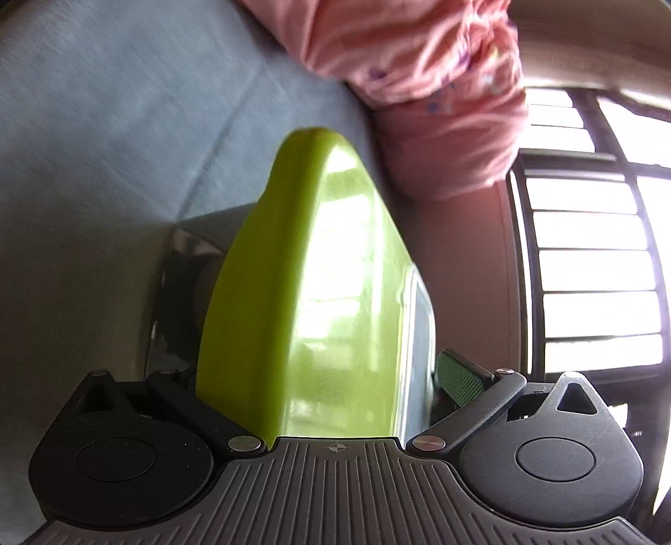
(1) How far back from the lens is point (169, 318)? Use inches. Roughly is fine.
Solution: Maybe 8in.
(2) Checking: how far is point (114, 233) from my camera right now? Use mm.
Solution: Around 155mm.
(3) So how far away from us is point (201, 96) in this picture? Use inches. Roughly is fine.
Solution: Around 9in.
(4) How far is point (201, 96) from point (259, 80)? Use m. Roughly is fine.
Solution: 0.11m
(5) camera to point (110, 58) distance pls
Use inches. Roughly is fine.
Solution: Depth: 5in.
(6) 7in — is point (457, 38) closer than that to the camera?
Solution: no
